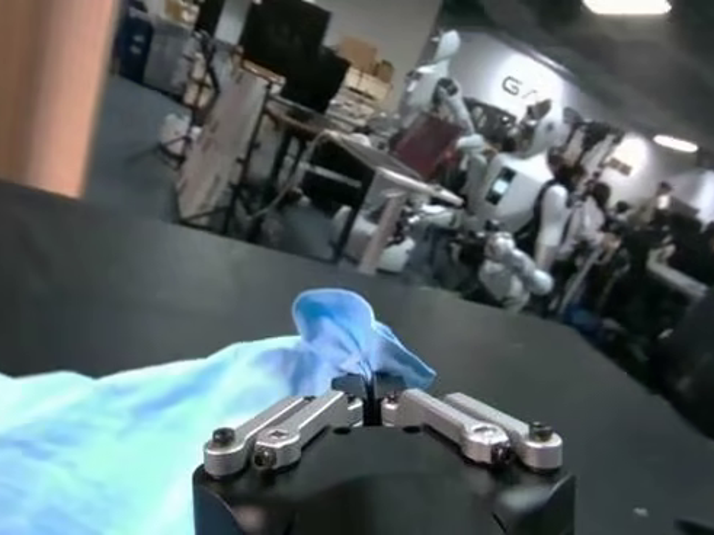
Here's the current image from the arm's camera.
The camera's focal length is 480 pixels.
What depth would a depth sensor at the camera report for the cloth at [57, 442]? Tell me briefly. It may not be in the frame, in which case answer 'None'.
Along the camera's viewing axis, the cloth at [57, 442] is 0.250 m out.
